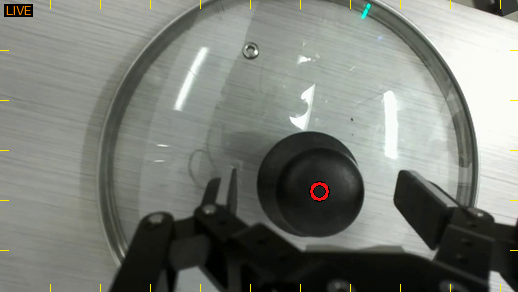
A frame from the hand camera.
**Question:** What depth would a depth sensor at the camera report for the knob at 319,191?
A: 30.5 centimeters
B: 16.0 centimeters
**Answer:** B: 16.0 centimeters

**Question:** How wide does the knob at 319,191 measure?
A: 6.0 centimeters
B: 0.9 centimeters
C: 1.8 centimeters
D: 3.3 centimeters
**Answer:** A: 6.0 centimeters

